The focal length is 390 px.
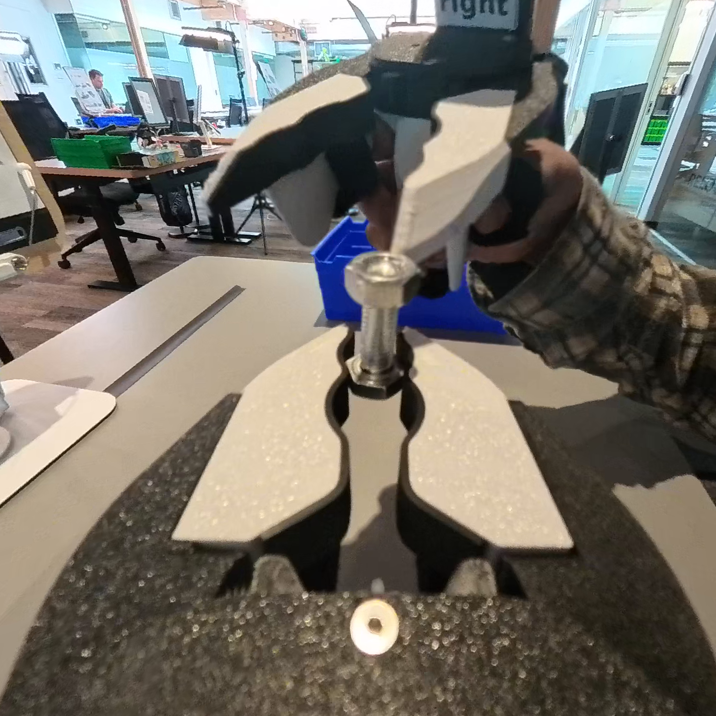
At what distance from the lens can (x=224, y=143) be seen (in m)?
3.001

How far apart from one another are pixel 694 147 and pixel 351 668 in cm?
443.0

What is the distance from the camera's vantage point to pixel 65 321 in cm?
220.5

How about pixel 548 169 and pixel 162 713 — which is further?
pixel 548 169

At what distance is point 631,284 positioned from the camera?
25.3 cm

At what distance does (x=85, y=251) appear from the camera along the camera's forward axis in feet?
10.381

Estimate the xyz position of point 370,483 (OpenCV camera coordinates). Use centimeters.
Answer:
(1.2, 10.8, 33.1)

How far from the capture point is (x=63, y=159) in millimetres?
2085

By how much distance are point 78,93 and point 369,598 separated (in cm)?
632.9

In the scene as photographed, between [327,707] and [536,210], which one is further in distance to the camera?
[536,210]

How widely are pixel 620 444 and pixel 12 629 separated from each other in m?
0.484

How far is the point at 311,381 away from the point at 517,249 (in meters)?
0.173

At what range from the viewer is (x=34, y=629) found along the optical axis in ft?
0.177

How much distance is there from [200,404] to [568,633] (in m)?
0.425

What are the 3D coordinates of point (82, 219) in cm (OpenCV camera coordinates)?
(-268.2, -135.3, 398.1)

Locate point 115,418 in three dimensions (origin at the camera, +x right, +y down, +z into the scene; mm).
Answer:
(-247, 63, 412)

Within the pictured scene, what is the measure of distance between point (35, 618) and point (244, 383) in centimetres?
25.2

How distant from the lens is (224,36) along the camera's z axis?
255.5 cm

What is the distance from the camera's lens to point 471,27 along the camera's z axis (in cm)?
17.6

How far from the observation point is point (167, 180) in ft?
7.239

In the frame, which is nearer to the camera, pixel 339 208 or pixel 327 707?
pixel 327 707
